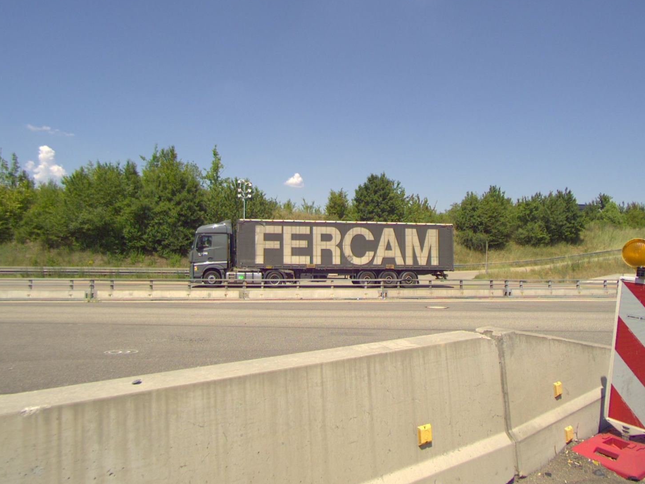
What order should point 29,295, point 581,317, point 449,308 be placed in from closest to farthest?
point 581,317 → point 449,308 → point 29,295

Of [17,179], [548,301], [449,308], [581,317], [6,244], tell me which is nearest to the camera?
[581,317]

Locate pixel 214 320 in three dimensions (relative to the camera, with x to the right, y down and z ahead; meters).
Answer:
(-2.48, 1.72, 10.02)

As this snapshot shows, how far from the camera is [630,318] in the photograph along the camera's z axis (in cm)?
325

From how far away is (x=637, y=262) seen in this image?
43796mm

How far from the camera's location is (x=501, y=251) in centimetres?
5684

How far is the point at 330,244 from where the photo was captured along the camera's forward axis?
27.0 meters

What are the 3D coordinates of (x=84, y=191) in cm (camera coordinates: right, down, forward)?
(-2069, -419, 3794)

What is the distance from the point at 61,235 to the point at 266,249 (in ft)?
78.1

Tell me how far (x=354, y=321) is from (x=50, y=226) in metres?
37.7

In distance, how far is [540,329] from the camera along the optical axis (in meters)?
8.57

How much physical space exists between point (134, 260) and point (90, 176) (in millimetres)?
8893

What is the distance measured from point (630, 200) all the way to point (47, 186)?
88510 mm

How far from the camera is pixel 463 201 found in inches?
2324

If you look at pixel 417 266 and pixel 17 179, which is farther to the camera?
pixel 17 179

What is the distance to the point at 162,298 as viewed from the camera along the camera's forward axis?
1648 centimetres

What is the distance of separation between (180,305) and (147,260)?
26555 millimetres

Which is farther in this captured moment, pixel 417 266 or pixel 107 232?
pixel 107 232

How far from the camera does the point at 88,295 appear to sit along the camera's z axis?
1703cm

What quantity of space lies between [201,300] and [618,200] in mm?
86965

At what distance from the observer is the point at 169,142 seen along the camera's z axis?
4271 cm

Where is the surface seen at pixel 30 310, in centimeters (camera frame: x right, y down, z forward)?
(-782, 175, 1170)
